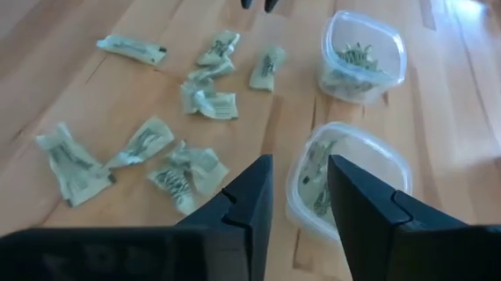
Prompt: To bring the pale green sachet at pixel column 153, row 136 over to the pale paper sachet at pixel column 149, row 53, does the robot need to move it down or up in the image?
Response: Up

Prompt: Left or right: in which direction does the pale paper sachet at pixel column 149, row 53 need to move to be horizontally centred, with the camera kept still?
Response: Right

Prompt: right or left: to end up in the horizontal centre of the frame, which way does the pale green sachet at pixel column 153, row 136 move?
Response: Right

